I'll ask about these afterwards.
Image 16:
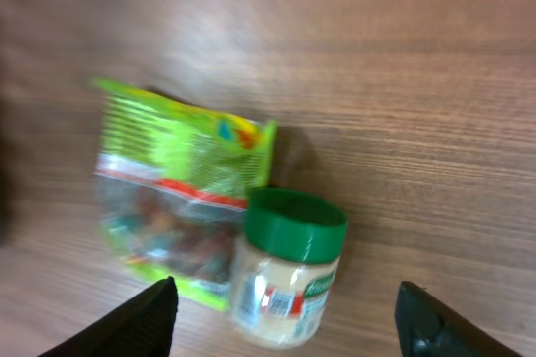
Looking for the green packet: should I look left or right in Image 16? left
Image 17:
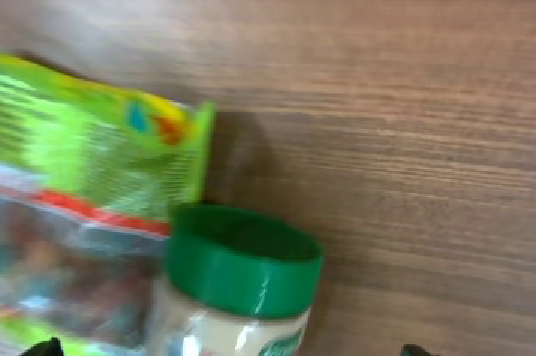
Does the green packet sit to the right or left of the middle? left
